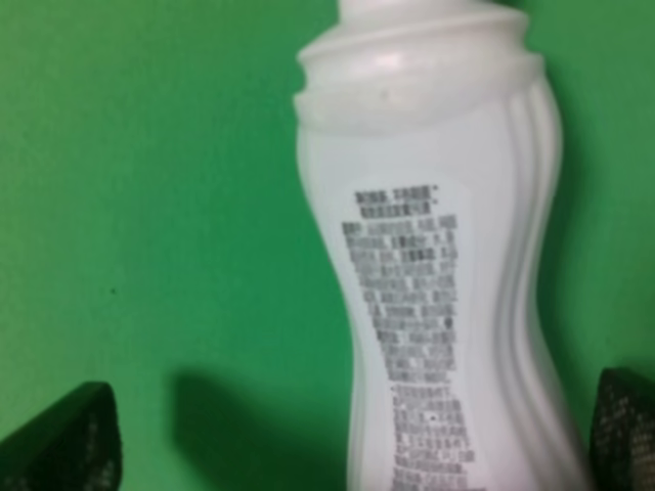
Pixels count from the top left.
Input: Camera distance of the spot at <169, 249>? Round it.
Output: 5 inches.
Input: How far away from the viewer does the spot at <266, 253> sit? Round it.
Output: 5 inches.
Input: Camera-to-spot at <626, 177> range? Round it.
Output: 5 inches.
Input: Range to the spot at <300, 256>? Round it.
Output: 5 inches.
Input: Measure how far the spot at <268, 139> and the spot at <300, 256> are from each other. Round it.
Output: 1 inch.
